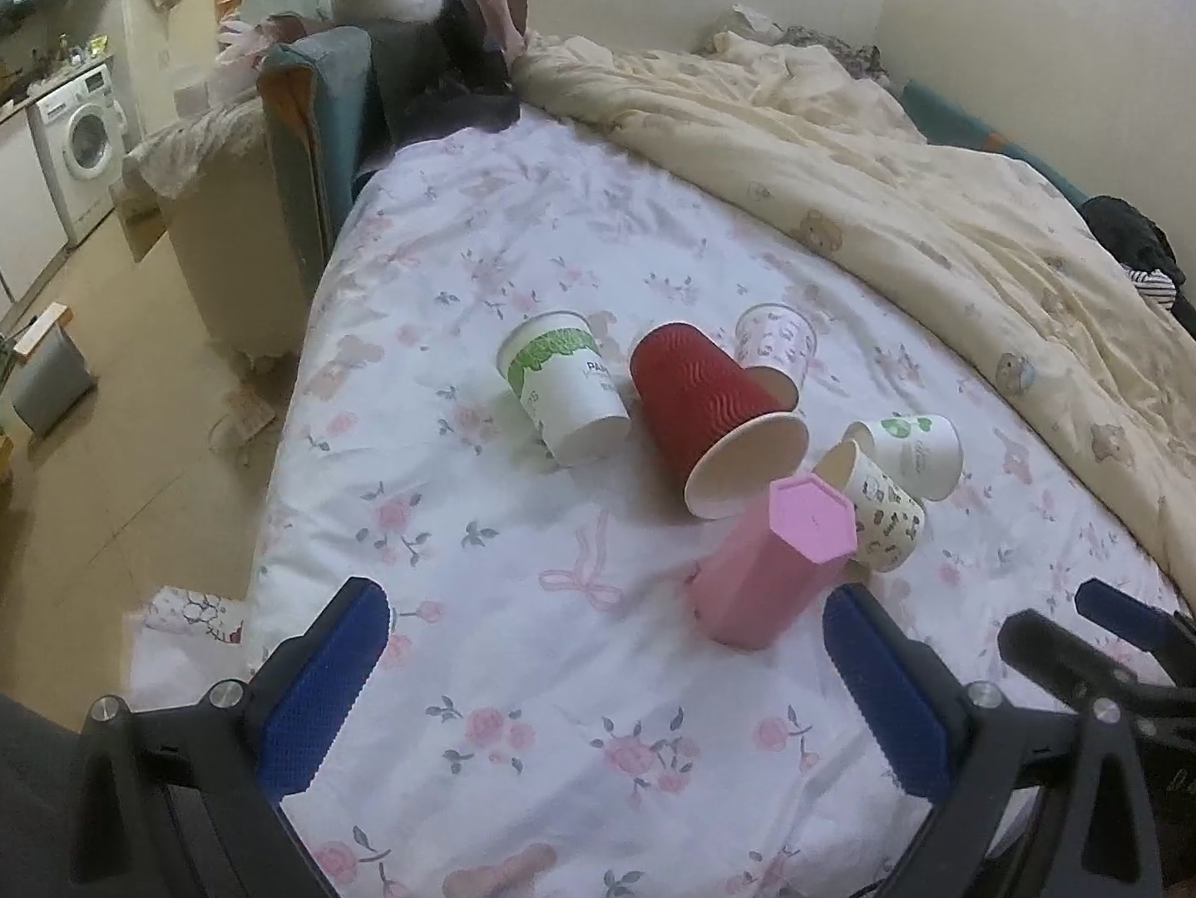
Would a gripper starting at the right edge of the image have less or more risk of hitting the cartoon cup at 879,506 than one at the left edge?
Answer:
More.
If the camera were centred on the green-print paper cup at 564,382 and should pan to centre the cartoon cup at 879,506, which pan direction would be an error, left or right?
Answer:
Left.
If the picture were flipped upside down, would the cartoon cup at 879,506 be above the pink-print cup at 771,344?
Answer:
Yes.
